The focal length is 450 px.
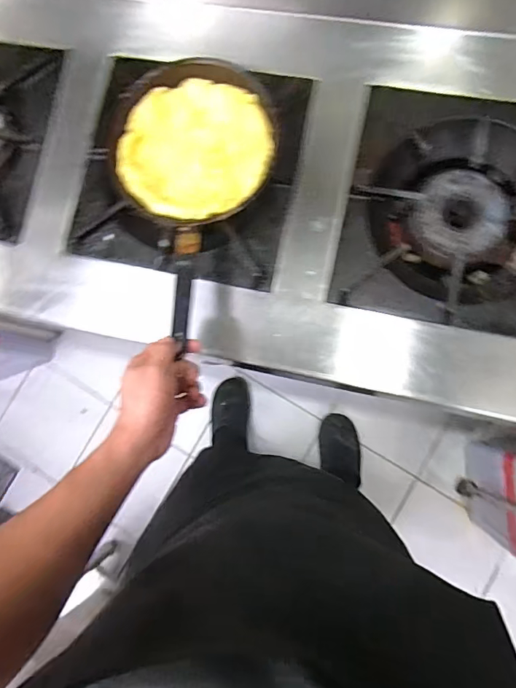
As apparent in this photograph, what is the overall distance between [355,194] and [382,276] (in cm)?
11.3

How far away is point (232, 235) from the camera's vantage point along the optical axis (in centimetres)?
59.2

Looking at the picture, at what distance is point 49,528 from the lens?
35.6 centimetres

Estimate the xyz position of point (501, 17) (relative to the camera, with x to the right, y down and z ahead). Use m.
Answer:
(0.488, -0.656, 0.905)

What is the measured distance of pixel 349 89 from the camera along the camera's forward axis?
0.598 meters

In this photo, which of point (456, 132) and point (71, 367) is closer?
point (456, 132)

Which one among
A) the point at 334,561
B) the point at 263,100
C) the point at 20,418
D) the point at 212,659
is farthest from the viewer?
the point at 20,418

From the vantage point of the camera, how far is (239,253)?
594 mm

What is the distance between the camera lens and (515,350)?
3.862ft

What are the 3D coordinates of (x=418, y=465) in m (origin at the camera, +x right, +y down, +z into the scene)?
(0.467, 0.353, 1.310)

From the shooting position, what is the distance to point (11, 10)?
2.414 ft

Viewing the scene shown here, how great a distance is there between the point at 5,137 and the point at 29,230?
18.2 centimetres

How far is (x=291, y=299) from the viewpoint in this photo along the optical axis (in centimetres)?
58.0

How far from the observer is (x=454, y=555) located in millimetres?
1270

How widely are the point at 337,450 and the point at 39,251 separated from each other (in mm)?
986

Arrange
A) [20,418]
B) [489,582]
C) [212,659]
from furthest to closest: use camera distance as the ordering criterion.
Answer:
[20,418] > [489,582] > [212,659]

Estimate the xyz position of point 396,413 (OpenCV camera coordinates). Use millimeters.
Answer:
(408, 206, 1331)

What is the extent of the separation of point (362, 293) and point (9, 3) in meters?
0.742

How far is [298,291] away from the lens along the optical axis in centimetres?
57.5

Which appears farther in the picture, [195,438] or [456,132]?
[195,438]

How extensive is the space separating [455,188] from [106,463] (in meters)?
0.534

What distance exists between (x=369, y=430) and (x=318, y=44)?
99.7cm
